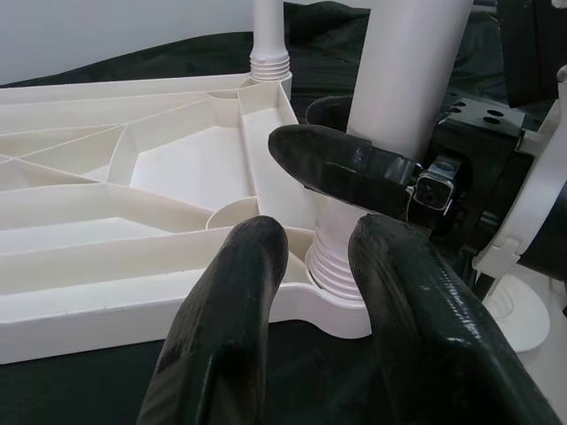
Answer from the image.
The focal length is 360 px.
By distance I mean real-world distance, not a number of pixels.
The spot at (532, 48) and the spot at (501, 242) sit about 62 mm from each other.
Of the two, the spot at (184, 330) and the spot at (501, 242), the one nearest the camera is the spot at (184, 330).
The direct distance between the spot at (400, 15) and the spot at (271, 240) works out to 95 mm.
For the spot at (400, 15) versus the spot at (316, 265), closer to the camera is the spot at (400, 15).
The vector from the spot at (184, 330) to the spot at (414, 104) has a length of 118 mm.
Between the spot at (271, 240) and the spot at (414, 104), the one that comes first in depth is the spot at (271, 240).
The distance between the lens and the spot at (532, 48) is 104 mm.
